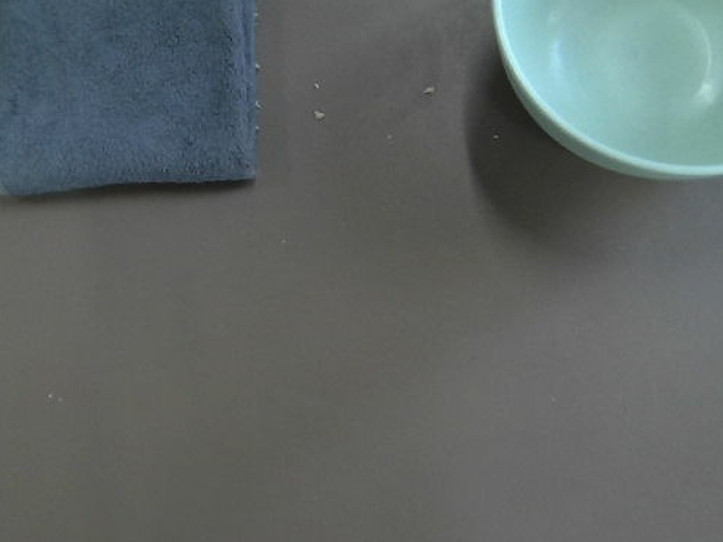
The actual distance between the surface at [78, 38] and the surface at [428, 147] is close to seven inches.
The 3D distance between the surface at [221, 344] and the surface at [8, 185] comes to five inches.
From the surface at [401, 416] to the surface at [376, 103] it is five inches.
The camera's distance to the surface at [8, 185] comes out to twelve inches.
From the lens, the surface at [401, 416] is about eleven inches away.
